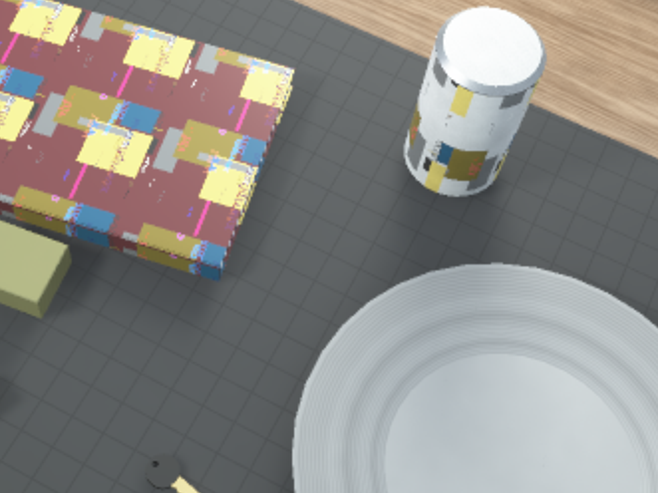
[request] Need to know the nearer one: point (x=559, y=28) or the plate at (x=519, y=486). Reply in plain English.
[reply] The plate at (x=519, y=486) is the nearer one.
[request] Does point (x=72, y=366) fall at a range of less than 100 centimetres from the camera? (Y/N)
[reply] Y
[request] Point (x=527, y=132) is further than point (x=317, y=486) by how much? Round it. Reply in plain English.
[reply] Approximately 15 centimetres.
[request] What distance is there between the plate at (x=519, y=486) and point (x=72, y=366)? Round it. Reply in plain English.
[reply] The distance is about 28 centimetres.
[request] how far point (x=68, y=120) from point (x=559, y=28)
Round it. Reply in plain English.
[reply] The distance is about 130 centimetres.
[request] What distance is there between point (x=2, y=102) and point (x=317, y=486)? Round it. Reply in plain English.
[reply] Around 33 centimetres.
